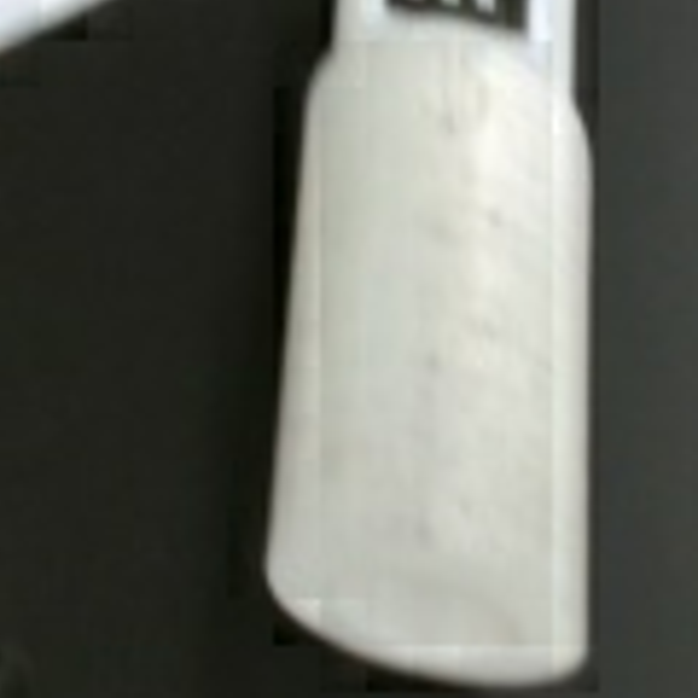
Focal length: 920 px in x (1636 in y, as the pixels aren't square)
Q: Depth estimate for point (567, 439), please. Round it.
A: 0.11 metres
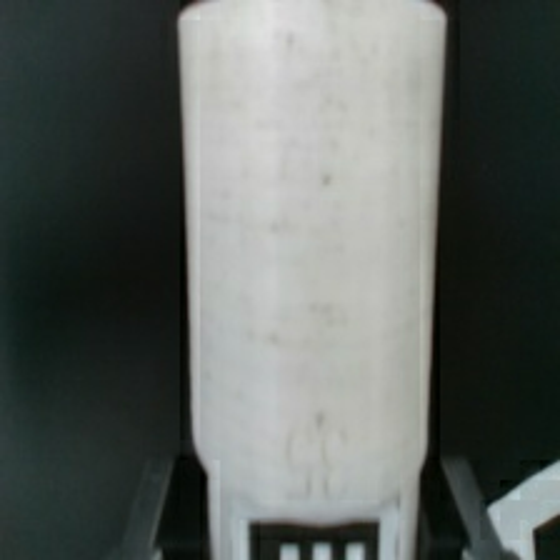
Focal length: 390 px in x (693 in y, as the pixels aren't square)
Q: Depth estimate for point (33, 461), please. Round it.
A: 0.10 metres
